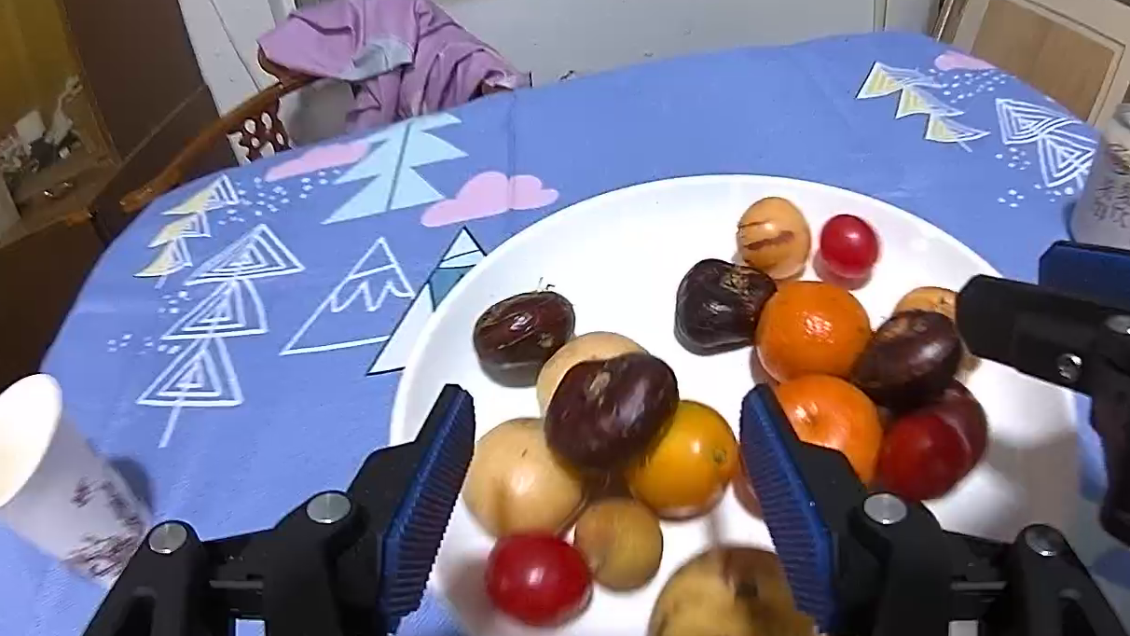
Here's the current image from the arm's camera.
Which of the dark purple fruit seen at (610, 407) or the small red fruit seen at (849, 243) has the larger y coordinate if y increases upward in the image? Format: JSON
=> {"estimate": "the small red fruit"}
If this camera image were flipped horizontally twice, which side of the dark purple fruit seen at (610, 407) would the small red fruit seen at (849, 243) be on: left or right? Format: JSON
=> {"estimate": "right"}
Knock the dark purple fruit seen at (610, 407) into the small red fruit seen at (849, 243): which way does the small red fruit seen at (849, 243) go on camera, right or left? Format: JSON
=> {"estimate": "right"}
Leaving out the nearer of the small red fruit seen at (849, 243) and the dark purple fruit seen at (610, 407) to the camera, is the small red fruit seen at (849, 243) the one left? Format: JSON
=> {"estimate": "yes"}
